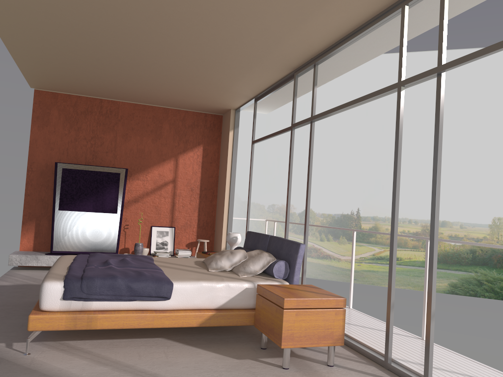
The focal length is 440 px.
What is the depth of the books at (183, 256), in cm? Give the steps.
Edges: (175, 256), (190, 256)
True size ~ 28.6 cm
Size in the image = 190 - 175 = 15 px
Distance = focal length * true size / size in the image = 440 * 28.6 / 15 = 838.9 cm
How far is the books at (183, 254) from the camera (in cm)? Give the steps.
Edges: (176, 254), (191, 253)
True size ~ 29.6 cm
Size in the image = sqrt((191 - 176)**2 + (254 - 253)**2) = 15 px
Distance = focal length * true size / size in the image = 440 * 29.6 / 15 = 868.3 cm
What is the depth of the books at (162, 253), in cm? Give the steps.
Edges: (153, 252), (169, 253)
True size ~ 29.4 cm
Size in the image = sqrt((169 - 153)**2 + (253 - 252)**2) = 16 px
Distance = focal length * true size / size in the image = 440 * 29.4 / 16 = 808.5 cm
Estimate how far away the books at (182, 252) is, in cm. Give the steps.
Edges: (175, 252), (191, 252)
True size ~ 31.4 cm
Size in the image = 191 - 175 = 16 px
Distance = focal length * true size / size in the image = 440 * 31.4 / 16 = 863.5 cm
